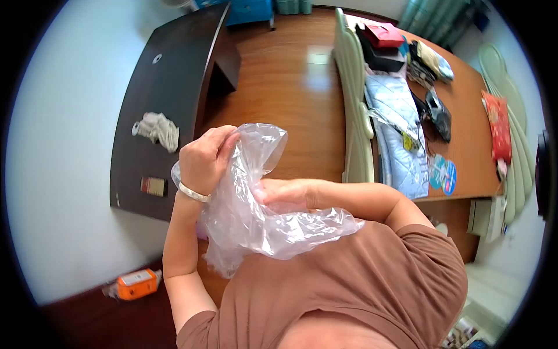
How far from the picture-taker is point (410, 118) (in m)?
0.70

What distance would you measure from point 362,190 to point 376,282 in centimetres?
18.5

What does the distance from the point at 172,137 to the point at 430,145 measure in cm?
143.5

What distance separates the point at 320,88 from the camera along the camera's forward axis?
1737mm

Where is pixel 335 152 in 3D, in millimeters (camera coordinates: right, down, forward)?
(443, -185, 1340)

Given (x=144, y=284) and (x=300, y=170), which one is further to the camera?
(x=300, y=170)

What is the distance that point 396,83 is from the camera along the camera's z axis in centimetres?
75.4

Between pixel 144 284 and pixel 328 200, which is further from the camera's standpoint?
pixel 144 284

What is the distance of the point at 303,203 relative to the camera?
12.46 inches

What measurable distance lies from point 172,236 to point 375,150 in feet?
3.07

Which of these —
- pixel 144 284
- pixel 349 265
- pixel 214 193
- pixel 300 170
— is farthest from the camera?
pixel 300 170

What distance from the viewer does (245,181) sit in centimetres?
23.8

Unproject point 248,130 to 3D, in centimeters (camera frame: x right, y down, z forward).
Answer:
(-4.9, -7.2, 27.3)

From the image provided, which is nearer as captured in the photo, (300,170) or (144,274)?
(144,274)

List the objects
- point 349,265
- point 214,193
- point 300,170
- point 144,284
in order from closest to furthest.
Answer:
point 349,265
point 214,193
point 144,284
point 300,170

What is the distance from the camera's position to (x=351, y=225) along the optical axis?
198 millimetres

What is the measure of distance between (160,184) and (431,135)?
61.89 inches

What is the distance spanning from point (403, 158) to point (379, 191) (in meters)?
0.55

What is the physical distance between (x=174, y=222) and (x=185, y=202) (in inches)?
2.00

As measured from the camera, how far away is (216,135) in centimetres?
24.7

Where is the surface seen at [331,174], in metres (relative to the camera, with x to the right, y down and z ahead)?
(0.397, -0.008, 1.307)

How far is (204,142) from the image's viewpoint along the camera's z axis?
0.791 feet

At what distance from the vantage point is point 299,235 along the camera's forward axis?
0.19 m
